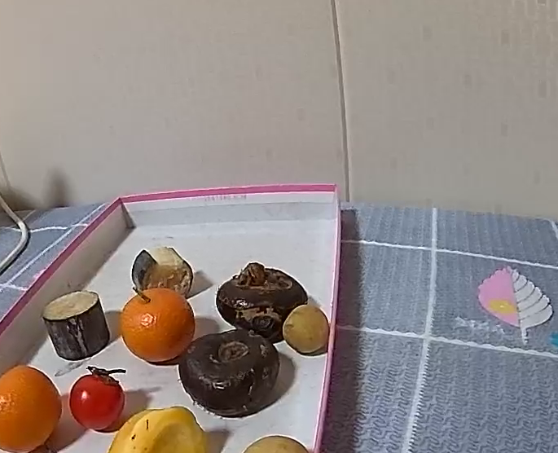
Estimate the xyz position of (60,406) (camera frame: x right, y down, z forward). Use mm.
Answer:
(-103, 81, 208)

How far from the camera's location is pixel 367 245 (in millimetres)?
363

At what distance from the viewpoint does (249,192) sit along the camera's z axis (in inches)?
16.03

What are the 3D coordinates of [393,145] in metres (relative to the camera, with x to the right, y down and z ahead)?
(0.097, -0.072, 0.421)

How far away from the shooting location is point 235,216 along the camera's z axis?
41.2 cm

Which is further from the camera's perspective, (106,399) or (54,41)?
(54,41)

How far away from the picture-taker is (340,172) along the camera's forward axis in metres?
0.45

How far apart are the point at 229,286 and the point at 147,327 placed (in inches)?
2.10

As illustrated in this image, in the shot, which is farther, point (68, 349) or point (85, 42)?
point (85, 42)

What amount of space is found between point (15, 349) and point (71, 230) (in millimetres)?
207

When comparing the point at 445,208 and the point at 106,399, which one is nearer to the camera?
the point at 106,399

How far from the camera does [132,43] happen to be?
1.438ft

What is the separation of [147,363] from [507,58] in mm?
350

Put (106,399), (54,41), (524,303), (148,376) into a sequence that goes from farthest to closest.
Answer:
(54,41) > (524,303) > (148,376) > (106,399)

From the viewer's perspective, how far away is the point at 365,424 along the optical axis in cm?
20.8

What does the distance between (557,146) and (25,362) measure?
43.1 centimetres

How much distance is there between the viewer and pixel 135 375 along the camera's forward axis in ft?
0.81

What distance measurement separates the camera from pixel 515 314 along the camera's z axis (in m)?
0.28

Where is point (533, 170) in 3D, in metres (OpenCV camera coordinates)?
(0.216, -0.058, 0.391)

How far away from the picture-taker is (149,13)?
1.385 ft

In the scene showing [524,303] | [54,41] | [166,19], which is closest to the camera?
[524,303]

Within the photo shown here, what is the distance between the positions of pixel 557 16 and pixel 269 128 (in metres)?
0.27

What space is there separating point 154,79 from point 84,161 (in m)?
0.13
